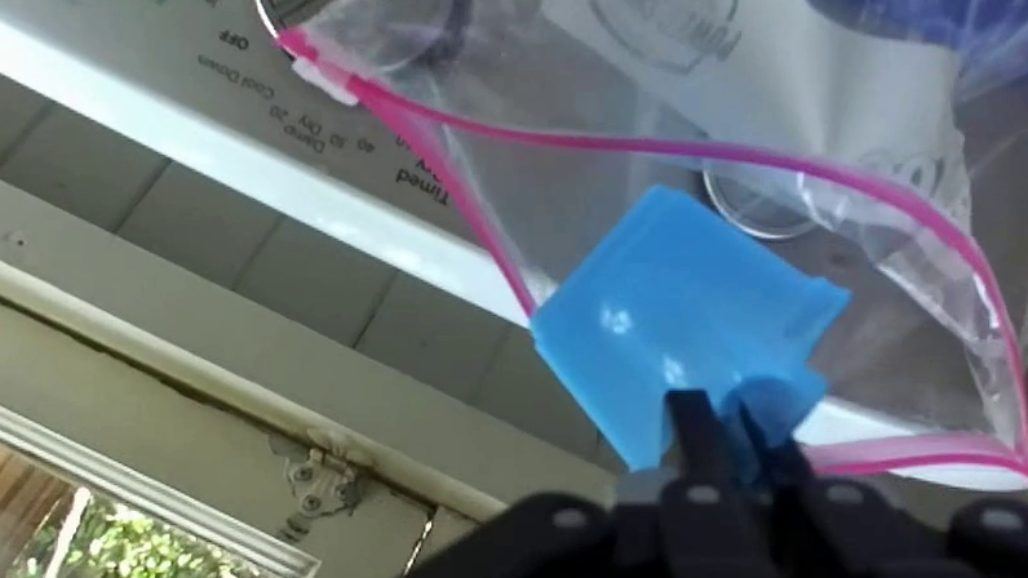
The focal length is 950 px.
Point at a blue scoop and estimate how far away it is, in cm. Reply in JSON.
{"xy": [670, 292], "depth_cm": 17.6}
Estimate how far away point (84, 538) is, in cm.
55.2
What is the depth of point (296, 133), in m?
0.340
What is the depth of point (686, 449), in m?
0.146
